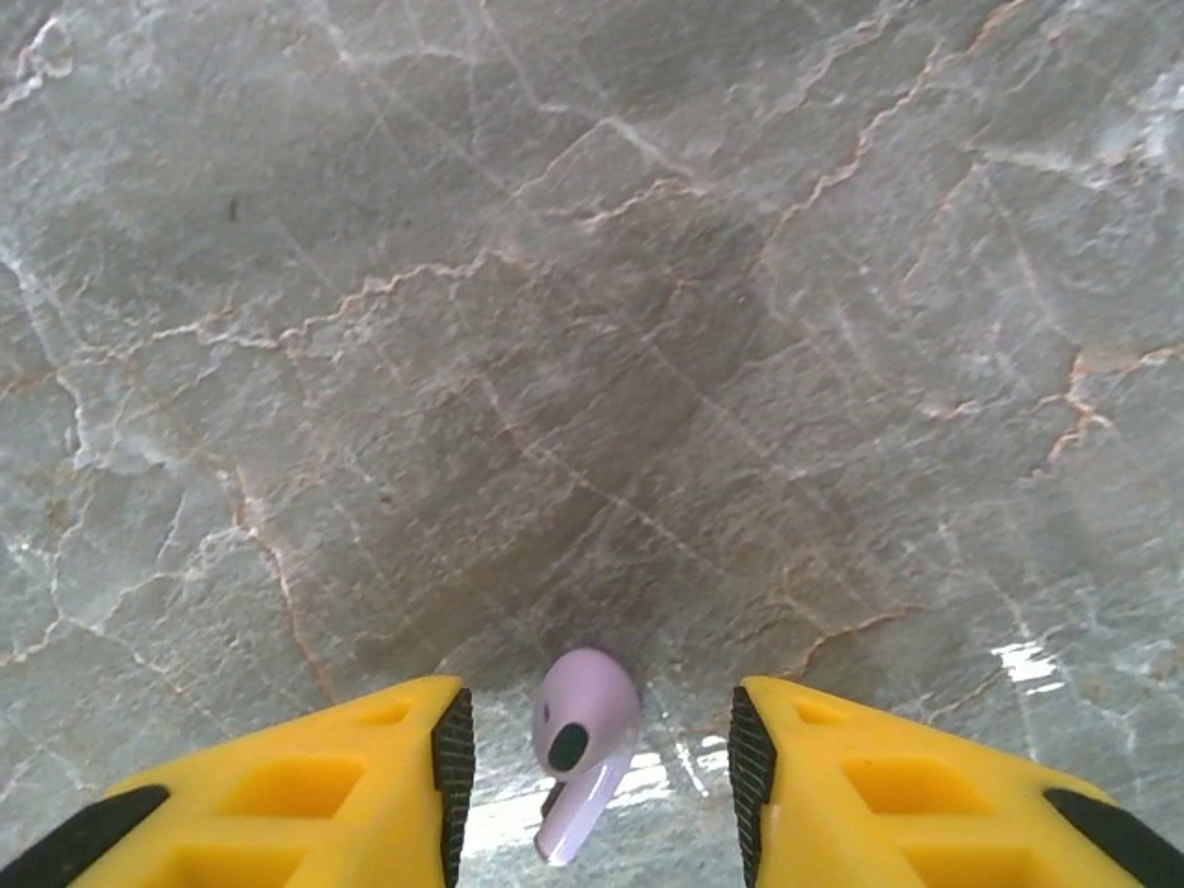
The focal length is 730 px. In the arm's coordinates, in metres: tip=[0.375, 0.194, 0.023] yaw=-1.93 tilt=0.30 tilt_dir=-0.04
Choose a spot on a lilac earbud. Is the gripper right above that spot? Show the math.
Lilac earbud: pixel (585, 707)
Spot straight below the gripper: (602, 710)
Offset right in the image ≈ -0.002 m
Offset up in the image ≈ 0.002 m
Image right, in the arm's axes = (cos(yaw), sin(yaw)) = (cos(-1.93), sin(-1.93)) = (-0.352, -0.936)
Image up, in the arm's axes = (-sin(yaw), cos(yaw)) = (0.936, -0.352)
Move = offset right × image right + offset up × image up = -0.002 × (-0.352, -0.936) + 0.002 × (0.936, -0.352) = (0.003, 0.001) m
Goal = tip + move = (0.375, 0.194) + (0.003, 0.001) = (0.378, 0.195) m
Length of the move = √(0.003² + 0.001²) = 0.003 m
Lined up (within 0.02 m)? 0.003 < 0.02, so yes
